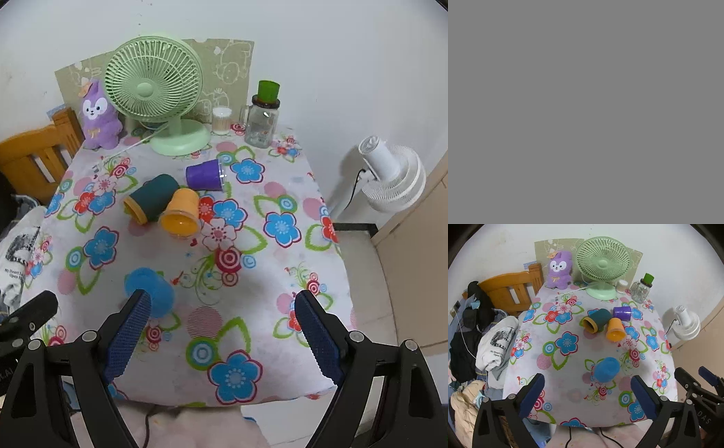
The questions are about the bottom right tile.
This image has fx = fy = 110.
Query: How much jaw opening does the blue cup at (607, 369) require (cm)? Round it.
Result: 6
Query: Let me know the depth of the flowered tablecloth at (568, 362). Give it in cm. Round it.
Result: 35
Query: Figure out whether the purple cup at (622, 313) or the cotton-swab pot at (621, 286) is nearer the camera.
Result: purple cup
